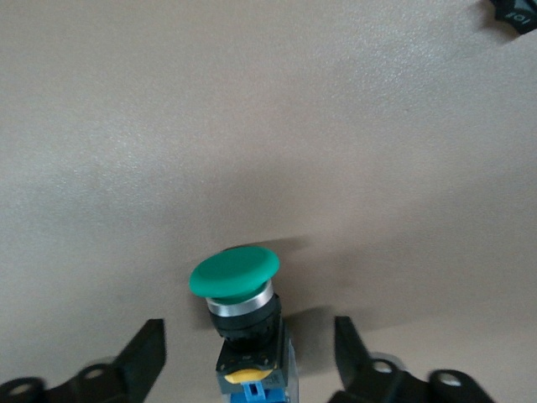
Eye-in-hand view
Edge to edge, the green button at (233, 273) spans 0.04 meters.
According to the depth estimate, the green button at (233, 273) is 0.13 meters from the camera.
